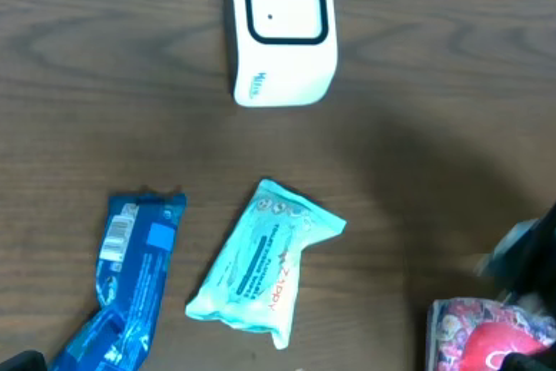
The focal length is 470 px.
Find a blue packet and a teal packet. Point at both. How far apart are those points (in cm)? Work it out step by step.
Blue packet: pixel (95, 368), depth ≈ 30.5 cm
Teal packet: pixel (247, 291), depth ≈ 34.6 cm
Difference across the image ≈ 10.8 cm
Depth difference = 34.6 - 30.5 = 4.1 cm
Total distance = √(difference across the image² + depth difference²) = √(10.8² + 4.1²) = 11.6 cm
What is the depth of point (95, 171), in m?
0.381
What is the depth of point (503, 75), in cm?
52.7
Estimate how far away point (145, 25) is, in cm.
43.6
